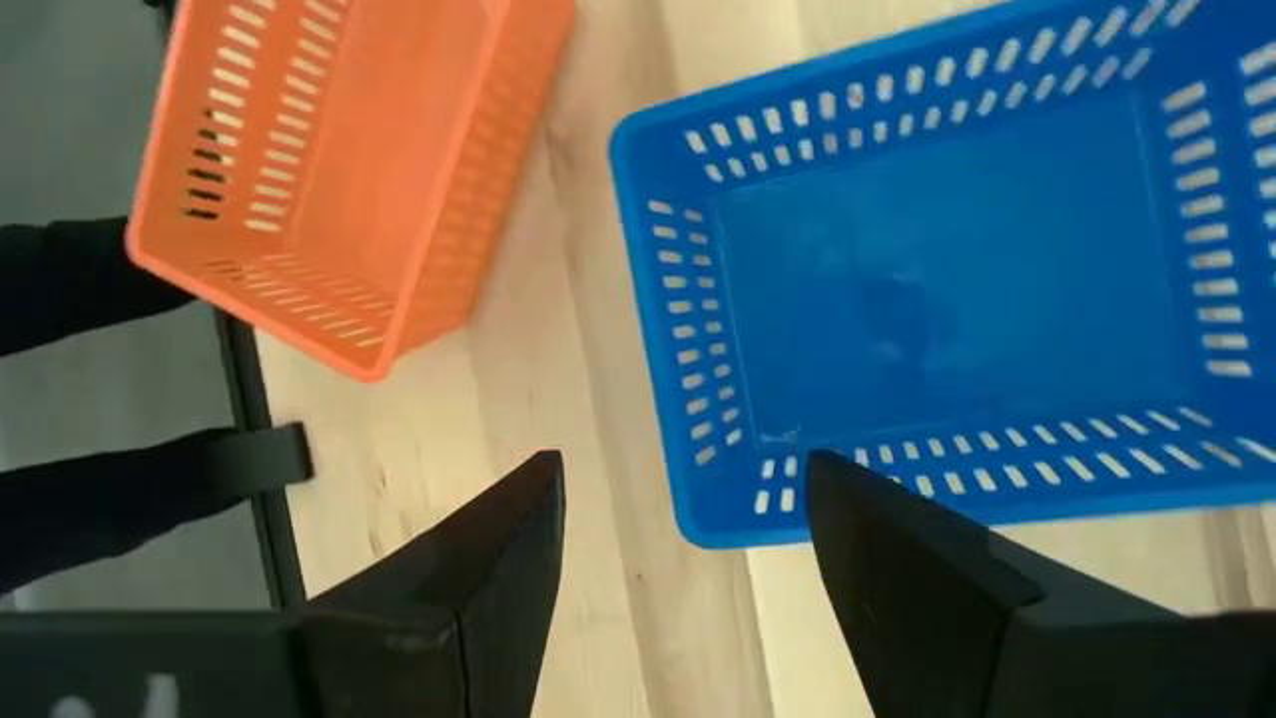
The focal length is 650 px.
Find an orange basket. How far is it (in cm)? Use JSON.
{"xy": [347, 108], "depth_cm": 25.7}
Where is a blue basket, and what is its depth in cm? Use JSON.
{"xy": [950, 216], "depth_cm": 19.5}
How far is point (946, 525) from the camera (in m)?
0.077
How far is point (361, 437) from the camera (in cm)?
26.6
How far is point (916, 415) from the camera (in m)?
0.202
